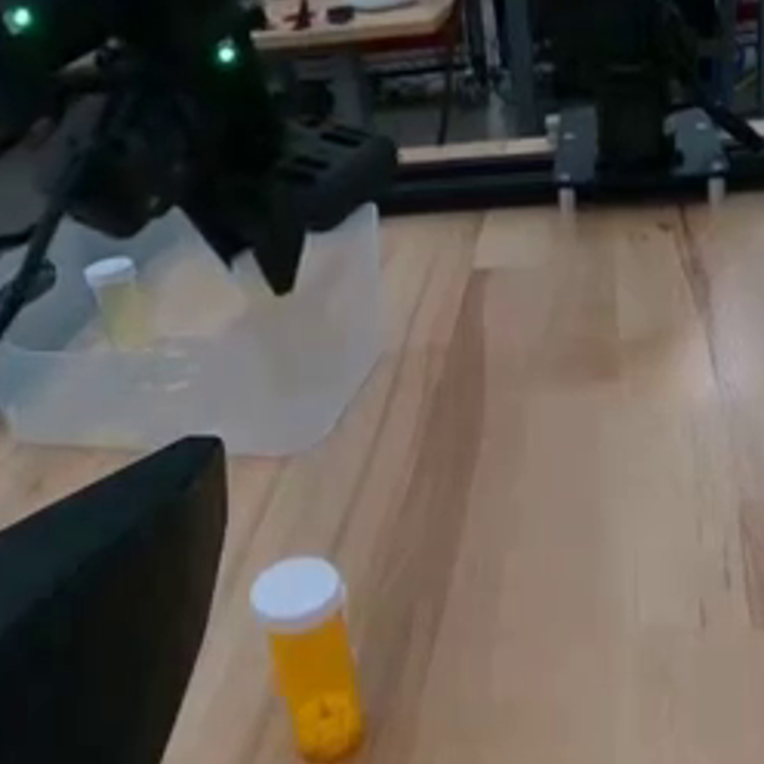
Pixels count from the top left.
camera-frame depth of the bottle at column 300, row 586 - 287 mm.
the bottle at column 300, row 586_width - 22 mm.
